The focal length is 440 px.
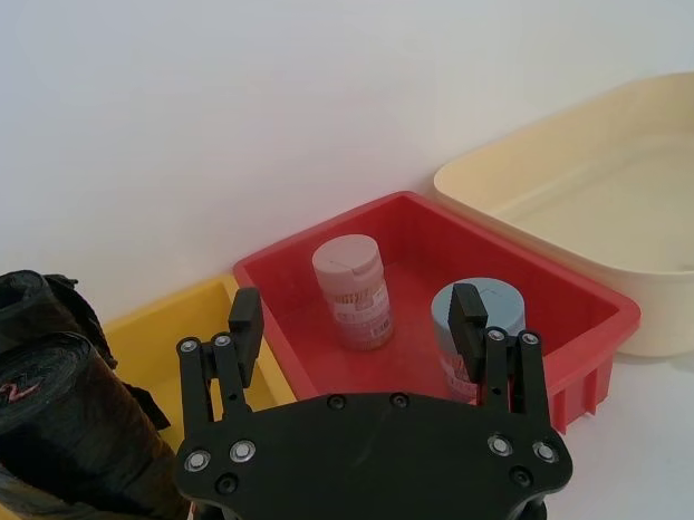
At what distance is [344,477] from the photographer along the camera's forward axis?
98 mm

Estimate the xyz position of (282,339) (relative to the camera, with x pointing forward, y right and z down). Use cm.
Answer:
(28.4, -4.2, 5.2)

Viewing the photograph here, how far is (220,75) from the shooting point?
0.327 metres

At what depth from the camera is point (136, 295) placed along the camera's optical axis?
348 millimetres

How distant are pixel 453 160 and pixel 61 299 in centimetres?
37.2

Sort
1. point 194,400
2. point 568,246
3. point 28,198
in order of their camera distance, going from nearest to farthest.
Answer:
point 194,400, point 28,198, point 568,246

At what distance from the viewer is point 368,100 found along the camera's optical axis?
1.292 feet

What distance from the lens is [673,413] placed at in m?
0.272

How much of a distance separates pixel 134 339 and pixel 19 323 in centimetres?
15.1

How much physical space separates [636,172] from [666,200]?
65mm

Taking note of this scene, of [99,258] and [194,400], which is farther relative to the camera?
[99,258]

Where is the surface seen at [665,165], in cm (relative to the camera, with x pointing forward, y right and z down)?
(52.1, 37.9, -11.2)

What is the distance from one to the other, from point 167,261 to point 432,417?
295 millimetres

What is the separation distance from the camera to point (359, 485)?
0.096 m

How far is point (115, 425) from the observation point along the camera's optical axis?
0.497 ft

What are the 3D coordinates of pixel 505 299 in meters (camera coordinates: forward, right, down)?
(0.246, 0.089, 0.022)

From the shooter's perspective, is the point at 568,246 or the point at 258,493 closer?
the point at 258,493

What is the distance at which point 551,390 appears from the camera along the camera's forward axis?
0.214 metres

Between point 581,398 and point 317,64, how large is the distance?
31.1cm

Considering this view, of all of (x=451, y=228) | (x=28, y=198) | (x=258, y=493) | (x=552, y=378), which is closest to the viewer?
(x=258, y=493)

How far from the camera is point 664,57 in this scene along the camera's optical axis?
1.786 feet

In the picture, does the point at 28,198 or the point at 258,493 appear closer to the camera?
the point at 258,493

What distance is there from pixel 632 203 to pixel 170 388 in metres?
0.508
